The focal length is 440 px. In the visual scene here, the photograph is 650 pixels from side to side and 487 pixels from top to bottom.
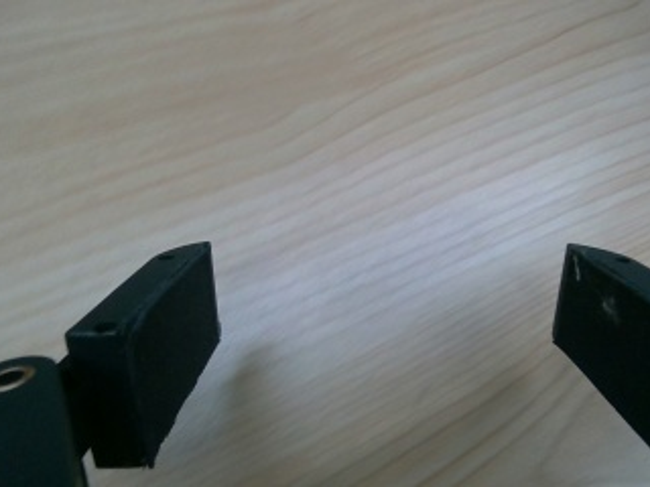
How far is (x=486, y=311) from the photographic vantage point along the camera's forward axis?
0.120 metres

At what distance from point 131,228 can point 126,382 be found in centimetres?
8.3

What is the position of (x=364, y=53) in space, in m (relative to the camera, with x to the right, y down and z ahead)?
(0.016, -0.076, 0.175)

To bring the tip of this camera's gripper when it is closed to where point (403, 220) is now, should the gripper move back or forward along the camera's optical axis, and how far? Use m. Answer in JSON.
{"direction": "forward", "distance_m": 0.023}

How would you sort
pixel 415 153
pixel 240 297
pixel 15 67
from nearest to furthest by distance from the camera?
pixel 240 297 → pixel 415 153 → pixel 15 67

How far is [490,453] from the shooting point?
4.06 inches

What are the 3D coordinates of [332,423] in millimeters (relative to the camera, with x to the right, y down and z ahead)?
(2, 44, 108)

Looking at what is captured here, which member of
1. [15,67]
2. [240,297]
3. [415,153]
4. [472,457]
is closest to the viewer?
[472,457]

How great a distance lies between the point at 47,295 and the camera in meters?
0.129

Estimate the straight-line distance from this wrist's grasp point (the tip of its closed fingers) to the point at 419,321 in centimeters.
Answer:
1.9

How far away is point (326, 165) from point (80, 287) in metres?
0.083

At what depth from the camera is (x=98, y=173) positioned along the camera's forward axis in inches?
5.93

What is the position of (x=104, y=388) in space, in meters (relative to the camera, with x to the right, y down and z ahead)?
(-0.033, 0.022, 0.067)

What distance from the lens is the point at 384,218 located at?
137 millimetres

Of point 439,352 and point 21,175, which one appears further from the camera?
point 21,175

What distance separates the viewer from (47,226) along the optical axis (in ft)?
0.462

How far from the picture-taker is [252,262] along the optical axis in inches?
5.16

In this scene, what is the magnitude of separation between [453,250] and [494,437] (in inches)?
2.03

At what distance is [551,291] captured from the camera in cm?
12.2

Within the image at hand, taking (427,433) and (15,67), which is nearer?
(427,433)

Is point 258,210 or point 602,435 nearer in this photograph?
point 602,435

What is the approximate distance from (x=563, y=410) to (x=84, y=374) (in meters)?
0.106

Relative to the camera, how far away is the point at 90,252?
135 millimetres

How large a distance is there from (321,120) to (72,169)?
0.285ft

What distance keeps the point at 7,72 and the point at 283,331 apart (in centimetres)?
15.9

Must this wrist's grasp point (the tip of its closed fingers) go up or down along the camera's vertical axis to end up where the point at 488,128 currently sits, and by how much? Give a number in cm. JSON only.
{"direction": "up", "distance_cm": 4.8}

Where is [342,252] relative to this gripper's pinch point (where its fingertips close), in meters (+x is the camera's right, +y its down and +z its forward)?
(-0.009, -0.005, 0.018)
